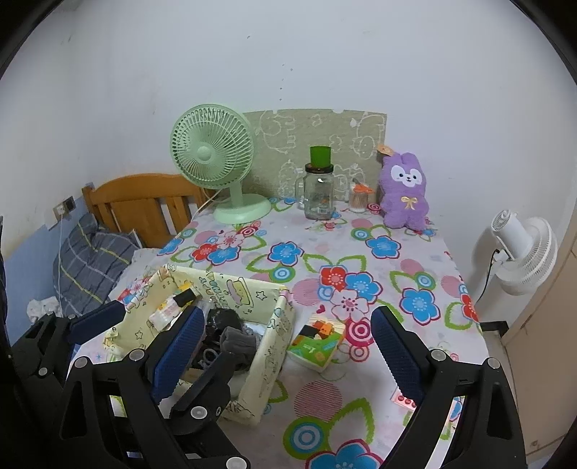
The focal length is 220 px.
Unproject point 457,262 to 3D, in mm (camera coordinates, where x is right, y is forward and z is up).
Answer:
(673, 682, -61)

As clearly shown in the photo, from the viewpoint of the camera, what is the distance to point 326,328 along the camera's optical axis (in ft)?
0.925

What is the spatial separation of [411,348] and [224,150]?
0.478m

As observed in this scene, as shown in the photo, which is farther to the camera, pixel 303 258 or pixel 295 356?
pixel 303 258

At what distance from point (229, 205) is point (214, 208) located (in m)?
0.077

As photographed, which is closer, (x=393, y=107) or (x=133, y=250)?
(x=393, y=107)

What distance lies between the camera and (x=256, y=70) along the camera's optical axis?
48.9 centimetres

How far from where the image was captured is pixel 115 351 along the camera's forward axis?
17.6 centimetres

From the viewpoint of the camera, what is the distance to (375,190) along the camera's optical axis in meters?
0.630

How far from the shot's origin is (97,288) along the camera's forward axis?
2.172ft

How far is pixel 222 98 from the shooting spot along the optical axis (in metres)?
0.556

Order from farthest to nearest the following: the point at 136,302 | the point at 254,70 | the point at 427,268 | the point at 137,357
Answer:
the point at 254,70 → the point at 427,268 → the point at 136,302 → the point at 137,357

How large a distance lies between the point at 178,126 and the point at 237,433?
579mm

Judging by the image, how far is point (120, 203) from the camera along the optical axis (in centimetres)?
85.8

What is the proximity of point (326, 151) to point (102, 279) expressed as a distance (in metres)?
0.962

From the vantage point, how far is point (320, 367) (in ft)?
0.788

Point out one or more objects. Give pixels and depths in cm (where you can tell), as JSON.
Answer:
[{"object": "white fan", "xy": [519, 248]}, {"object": "pale yellow fabric basket", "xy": [268, 355], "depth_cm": 19.3}, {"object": "purple plush rabbit", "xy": [405, 191], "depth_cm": 49.1}, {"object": "green desk fan", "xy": [216, 158], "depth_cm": 44.7}, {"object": "grey sock", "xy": [237, 342], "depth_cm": 23.8}, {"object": "green cap", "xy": [320, 157], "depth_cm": 49.3}]

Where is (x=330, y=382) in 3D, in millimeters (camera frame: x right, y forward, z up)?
(56, 241, -172)
